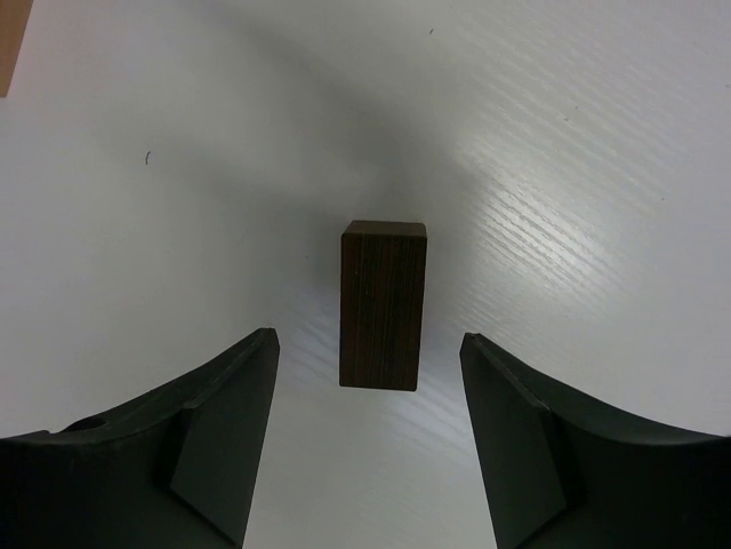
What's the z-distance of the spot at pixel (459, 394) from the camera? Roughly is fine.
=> 20 cm.
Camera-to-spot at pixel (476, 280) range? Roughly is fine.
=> 18 cm.
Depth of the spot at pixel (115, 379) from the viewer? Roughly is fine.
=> 21 cm.
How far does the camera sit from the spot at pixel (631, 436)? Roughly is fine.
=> 7 cm.
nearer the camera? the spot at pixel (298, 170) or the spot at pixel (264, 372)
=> The spot at pixel (264, 372).
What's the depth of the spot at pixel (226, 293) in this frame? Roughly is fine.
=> 19 cm.
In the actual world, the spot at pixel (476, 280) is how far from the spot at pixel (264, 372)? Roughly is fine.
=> 9 cm.
